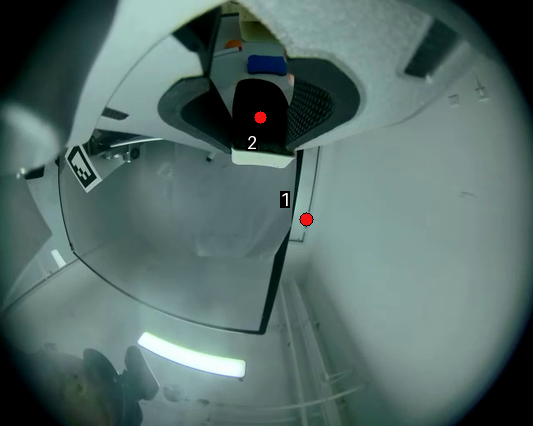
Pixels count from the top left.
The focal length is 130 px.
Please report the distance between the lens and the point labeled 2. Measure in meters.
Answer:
0.08
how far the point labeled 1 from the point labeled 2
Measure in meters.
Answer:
2.46
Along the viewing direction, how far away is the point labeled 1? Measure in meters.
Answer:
2.40
